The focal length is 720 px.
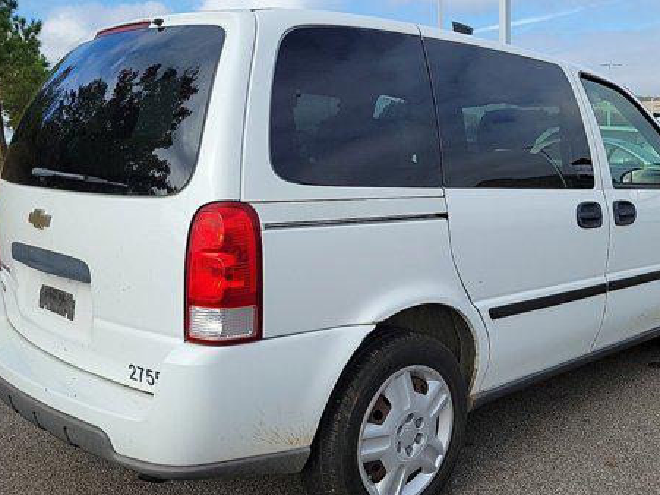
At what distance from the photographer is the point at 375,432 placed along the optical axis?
2.44 metres

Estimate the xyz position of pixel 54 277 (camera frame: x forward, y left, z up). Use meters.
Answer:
(2.58, 0.97, -0.11)

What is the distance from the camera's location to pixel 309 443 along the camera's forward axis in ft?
7.51

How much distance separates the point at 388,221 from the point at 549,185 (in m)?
1.02

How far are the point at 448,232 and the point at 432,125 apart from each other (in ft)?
1.34

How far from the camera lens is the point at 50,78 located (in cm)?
305

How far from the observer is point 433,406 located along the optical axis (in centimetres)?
261

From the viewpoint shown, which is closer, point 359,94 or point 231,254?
point 231,254

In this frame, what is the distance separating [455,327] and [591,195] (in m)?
1.02

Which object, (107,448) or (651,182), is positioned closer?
(107,448)

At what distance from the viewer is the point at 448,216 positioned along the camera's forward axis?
103 inches

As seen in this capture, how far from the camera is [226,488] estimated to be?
2.87 metres

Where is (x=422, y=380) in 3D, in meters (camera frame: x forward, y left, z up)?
(2.59, -0.33, -0.48)

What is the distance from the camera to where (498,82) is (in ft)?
9.97

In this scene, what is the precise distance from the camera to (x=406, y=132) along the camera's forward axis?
2589mm

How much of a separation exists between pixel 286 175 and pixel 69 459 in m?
1.78

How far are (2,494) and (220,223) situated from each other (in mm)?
1626

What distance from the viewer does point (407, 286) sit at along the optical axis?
2469 millimetres

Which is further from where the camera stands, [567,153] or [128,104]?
[567,153]

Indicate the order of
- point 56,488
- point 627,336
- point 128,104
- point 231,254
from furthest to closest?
point 627,336 → point 56,488 → point 128,104 → point 231,254

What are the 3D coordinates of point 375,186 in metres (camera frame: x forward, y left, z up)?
(2.40, -0.15, 0.20)

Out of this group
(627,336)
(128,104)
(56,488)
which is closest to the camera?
(128,104)

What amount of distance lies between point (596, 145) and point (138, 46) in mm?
2105
